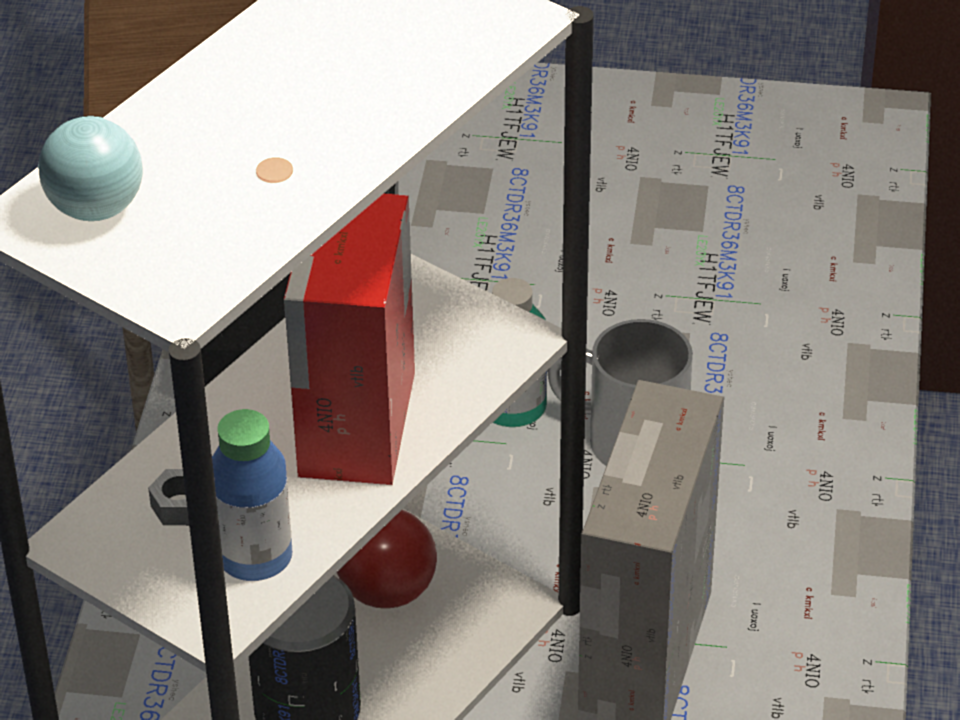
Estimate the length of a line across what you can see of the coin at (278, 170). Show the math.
Real span ≈ 2.1 cm
Edges: (256, 170), (293, 170)
Span in the image = 293 - 256 = 37 px
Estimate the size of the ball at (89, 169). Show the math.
Real span ≈ 5.5 cm
Edges: (54, 205), (127, 132)
Span in the image = √((127 - 54)² + (205 - 132)²) = 103 px
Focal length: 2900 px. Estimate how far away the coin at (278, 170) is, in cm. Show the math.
Depth = focal length × real span / span in the image = 2900 × 2.1 / 37 = 164.6 cm
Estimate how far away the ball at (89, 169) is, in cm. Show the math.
Depth = focal length × real span / span in the image = 2900 × 5.5 / 103 = 154.9 cm
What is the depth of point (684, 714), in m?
2.011
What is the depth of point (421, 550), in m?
2.038
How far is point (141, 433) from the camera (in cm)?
221.6
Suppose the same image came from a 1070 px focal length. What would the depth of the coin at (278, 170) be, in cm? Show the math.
Depth = focal length × real span / span in the image = 1070 × 2.1 / 37 = 60.7 cm
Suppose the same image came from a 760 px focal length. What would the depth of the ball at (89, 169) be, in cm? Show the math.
Depth = focal length × real span / span in the image = 760 × 5.5 / 103 = 40.6 cm
